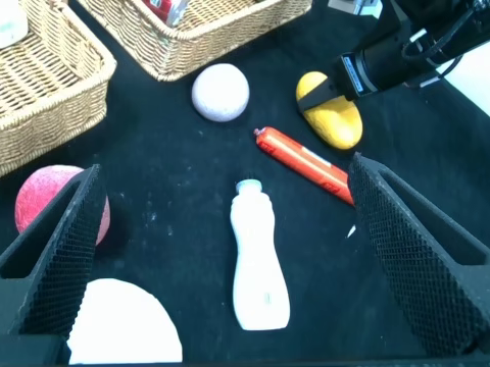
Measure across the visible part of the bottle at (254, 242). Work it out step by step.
Real size ≈ 13.8 cm
Edge pixels: (247, 179), (264, 329)
Size in pixels = sqrt((264 - 247)^2 + (329 - 179)^2) = 151 px
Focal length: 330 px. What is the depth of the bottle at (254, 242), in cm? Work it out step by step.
Depth = focal length * real size / size in pixels = 330 * 13.8 / 151 = 30.2 cm
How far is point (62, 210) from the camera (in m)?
0.099
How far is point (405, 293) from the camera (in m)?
0.091
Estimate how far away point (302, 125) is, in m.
0.439
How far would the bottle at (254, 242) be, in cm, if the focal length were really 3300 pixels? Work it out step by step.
Depth = focal length * real size / size in pixels = 3300 * 13.8 / 151 = 301.6 cm
